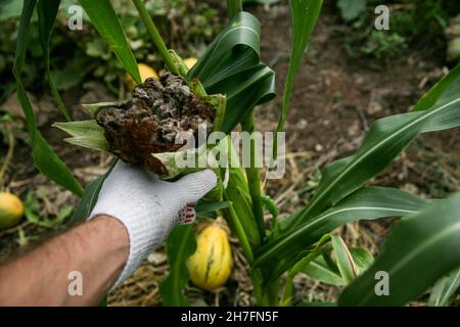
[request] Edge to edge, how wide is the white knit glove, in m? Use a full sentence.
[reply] The white knit glove measures 0.119 m across.
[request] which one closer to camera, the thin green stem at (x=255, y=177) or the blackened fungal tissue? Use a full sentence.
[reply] Comparing how far the thin green stem at (x=255, y=177) and the blackened fungal tissue are from the camera, the nearer is the blackened fungal tissue.
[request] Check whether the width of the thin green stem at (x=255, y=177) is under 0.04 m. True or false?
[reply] true
